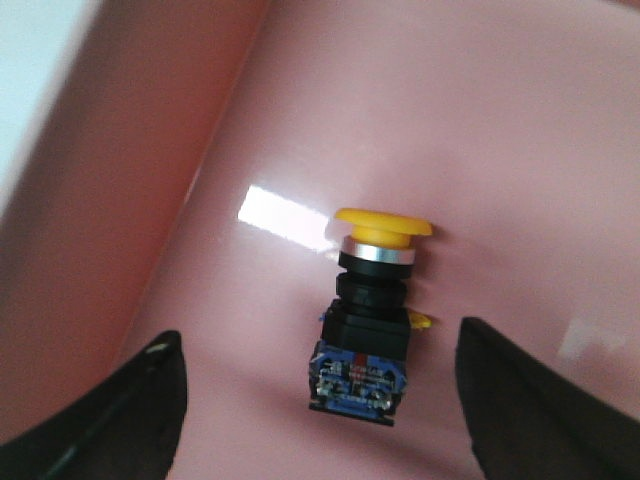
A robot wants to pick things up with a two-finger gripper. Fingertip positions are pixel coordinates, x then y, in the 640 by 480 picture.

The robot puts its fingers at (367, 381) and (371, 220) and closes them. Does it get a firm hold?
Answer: No

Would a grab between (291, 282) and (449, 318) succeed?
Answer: Yes

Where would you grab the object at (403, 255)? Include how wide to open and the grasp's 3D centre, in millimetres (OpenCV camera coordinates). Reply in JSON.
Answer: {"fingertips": [[302, 294], [433, 317]], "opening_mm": 53, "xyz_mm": [18, 31, 197]}

